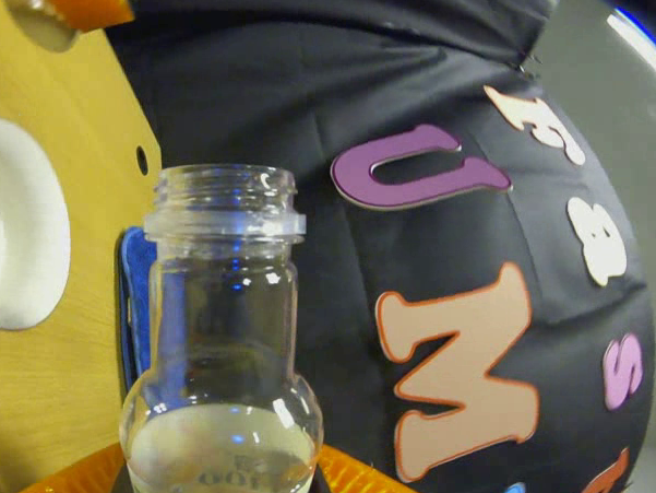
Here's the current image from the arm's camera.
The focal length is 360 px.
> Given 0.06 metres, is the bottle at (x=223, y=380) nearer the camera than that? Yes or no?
no
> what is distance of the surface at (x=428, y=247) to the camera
0.626 metres
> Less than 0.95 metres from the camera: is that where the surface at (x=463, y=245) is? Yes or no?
yes
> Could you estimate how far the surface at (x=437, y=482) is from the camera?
0.443 metres
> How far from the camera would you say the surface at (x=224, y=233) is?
0.079 metres
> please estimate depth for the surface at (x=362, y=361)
0.528 metres
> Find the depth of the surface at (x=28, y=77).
0.188 metres
